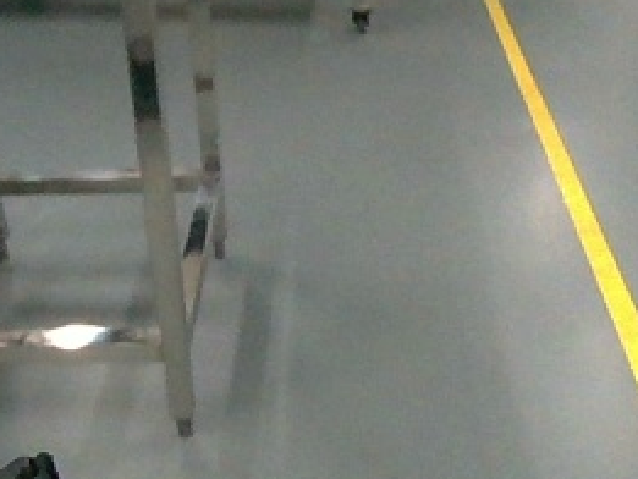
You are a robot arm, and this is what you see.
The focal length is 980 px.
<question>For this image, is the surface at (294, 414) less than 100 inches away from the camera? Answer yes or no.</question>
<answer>yes</answer>
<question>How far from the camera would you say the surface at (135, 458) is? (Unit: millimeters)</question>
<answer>1524 millimeters</answer>
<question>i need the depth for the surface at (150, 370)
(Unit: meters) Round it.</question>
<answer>1.73 meters</answer>
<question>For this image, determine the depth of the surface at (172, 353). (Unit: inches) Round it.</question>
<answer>59 inches</answer>
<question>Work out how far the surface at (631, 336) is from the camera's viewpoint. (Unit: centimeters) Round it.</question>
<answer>180 centimeters</answer>
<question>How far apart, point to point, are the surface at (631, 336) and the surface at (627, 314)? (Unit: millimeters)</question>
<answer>70 millimeters</answer>
